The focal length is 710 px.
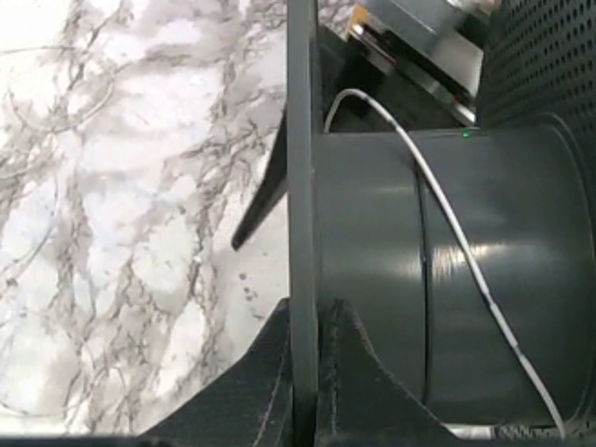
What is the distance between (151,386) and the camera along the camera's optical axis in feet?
1.666

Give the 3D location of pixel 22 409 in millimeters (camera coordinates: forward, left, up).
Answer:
(476, 179, -121)

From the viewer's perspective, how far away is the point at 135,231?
56.1 cm

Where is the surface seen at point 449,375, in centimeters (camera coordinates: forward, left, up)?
(16.2, -3.5, -3.5)

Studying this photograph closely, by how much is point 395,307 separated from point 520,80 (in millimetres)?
90

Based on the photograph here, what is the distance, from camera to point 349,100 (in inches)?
13.68

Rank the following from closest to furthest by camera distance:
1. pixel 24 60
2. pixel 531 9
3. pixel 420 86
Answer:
pixel 531 9
pixel 420 86
pixel 24 60

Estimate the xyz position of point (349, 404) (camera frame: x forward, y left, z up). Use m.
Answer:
(0.088, -0.007, -0.022)

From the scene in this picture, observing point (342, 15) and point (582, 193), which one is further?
point (342, 15)

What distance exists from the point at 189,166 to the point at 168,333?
149mm

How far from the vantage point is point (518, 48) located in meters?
0.206

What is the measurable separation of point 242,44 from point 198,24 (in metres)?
0.045

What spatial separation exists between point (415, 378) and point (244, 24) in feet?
1.950

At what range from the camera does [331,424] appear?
0.271 feet

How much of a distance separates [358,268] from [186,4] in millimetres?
589

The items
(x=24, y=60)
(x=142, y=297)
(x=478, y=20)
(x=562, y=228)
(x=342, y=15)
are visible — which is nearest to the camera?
(x=562, y=228)

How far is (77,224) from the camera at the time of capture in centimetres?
54.9

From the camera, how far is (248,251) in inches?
22.98

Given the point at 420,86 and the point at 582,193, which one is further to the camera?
the point at 420,86

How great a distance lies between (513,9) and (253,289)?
1.279ft

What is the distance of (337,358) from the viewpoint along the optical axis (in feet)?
0.347

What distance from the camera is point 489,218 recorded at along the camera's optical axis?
0.166m

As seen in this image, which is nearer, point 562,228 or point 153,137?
point 562,228
